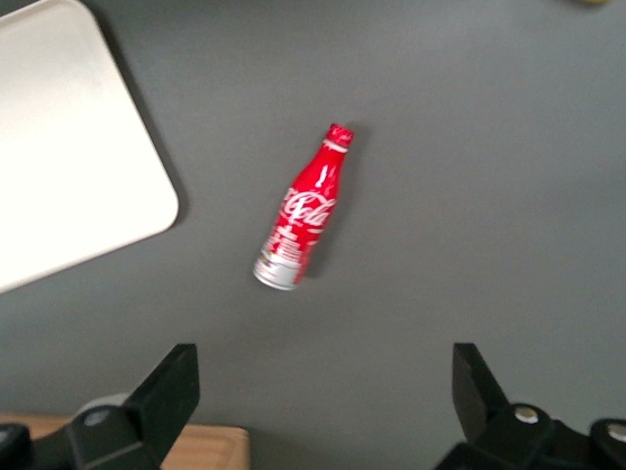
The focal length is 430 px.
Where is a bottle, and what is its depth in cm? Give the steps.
Position in the image: (309, 202)
Opposite edges: (271, 286), (343, 126)
Size in the image = sqrt((343 - 271)^2 + (286 - 126)^2) = 175 px
Physical size: about 18.7 cm
Distance from the camera = focal length * physical size / size in the image = 430 * 18.7 / 175 = 45.9 cm
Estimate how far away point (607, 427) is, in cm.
9.0
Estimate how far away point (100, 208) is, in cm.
49.5
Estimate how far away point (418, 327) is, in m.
0.524
